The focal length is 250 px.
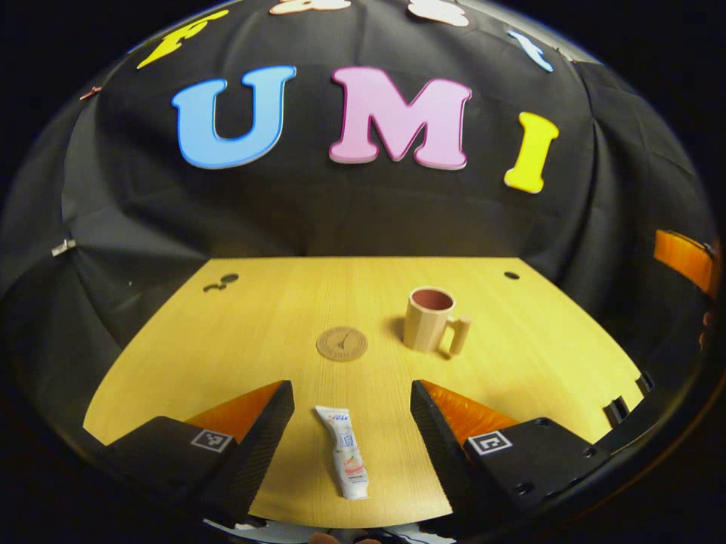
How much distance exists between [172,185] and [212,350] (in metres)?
0.53

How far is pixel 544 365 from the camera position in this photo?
350 mm

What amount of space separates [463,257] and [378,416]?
2.045ft

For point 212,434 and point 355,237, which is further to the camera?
point 355,237

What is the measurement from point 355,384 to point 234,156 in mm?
620

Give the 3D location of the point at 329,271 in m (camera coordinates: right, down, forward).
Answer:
(-0.094, -0.001, 0.672)

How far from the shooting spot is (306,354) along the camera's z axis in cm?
38.7

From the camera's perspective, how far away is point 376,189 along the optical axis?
1.967 feet

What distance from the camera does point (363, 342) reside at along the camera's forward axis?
0.42 meters

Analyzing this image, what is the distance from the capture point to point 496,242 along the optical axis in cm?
71.0

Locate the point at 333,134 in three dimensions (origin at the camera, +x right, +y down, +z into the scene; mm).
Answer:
(-67, -373, 491)

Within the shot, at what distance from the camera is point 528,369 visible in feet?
1.14

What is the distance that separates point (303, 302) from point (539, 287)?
721 mm

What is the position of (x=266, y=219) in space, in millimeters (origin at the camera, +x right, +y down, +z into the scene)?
(-272, -171, 634)

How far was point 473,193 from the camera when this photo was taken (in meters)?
0.61

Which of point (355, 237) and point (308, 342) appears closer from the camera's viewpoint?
point (308, 342)

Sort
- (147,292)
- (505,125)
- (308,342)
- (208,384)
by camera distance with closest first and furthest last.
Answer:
(208,384), (308,342), (505,125), (147,292)

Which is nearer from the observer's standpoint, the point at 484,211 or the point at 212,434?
the point at 212,434

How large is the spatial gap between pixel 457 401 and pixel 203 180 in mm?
721

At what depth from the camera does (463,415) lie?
0.09m

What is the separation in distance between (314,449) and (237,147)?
0.69 m

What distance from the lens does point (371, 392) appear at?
1.057 ft

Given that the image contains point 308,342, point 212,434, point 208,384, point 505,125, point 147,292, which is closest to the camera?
point 212,434
